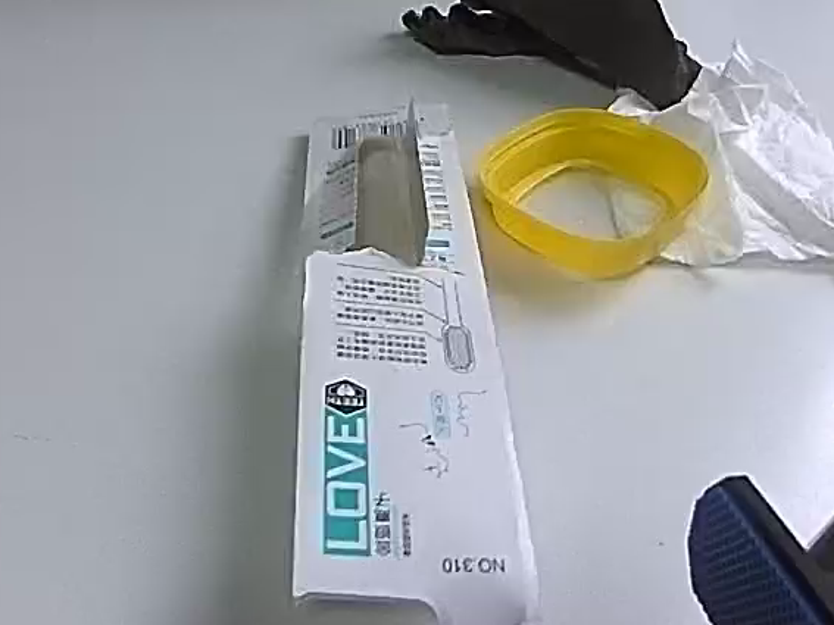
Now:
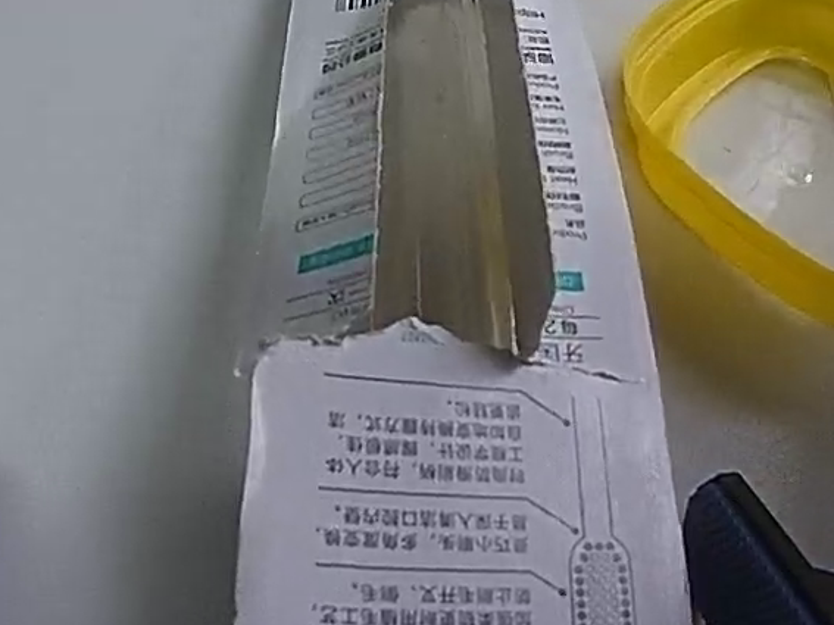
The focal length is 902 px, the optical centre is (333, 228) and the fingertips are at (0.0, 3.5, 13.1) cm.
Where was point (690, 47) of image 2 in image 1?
[522, 159]
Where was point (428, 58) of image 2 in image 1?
[378, 177]
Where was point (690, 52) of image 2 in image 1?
[522, 162]
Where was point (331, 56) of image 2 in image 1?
[330, 167]
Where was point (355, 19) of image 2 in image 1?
[342, 152]
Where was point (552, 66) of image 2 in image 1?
[439, 170]
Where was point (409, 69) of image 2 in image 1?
[368, 183]
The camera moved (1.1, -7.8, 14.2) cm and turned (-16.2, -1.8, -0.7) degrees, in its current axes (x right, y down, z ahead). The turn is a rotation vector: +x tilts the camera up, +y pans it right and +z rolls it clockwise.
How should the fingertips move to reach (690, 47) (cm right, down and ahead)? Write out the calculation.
Match in image 1: (522, 159)
Lens distortion: noticeable, but triangulation still works here
Without the rotation = (522, 159) rotated by (16.2, 1.8, 0.7) degrees = (568, -109)
Parallax in y = -109 - 47 = -156 px
Pixels from centre = -109 - 228 = -337 px
Depth = (focal length * move down - pixels from centre * move ahead) / parallax = (902 * (-7.8) - (-337) * 14.2) / (-156) = (-7035.6 - (-4785.4)) / (-156) = -2250.2 / (-156) = 14.4 cm
Right of the camera ~ 6.1 cm
Down from the camera ~ -3.1 cm
Offset = (right, down, depth) - fingertips = (6.1, -3.1, 14.4) - (0.0, 3.5, 13.1) = (6.1, -6.6, 1.3) cm
Would the fingertips close on that exact spot? no
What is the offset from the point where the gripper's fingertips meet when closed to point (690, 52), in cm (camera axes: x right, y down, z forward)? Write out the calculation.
Match in image 1: (522, 162)
Lens distortion: noticeable, but triangulation still works here
Without the rotation = (522, 162) rotated by (16.2, 1.8, 0.7) degrees = (568, -106)
Parallax in y = -106 - 52 = -158 px
Pixels from centre = -106 - 228 = -334 px
Depth = (focal length * move down - pixels from centre * move ahead) / parallax = (902 * (-7.8) - (-334) * 14.2) / (-158) = (-7035.6 - (-4742.8)) / (-158) = -2292.8 / (-158) = 14.5 cm
Right of the camera ~ 6.2 cm
Down from the camera ~ -3.1 cm
Offset = (right, down, depth) - fingertips = (6.2, -3.1, 14.5) - (0.0, 3.5, 13.1) = (6.2, -6.6, 1.4) cm
Would the fingertips close on that exact spot? no
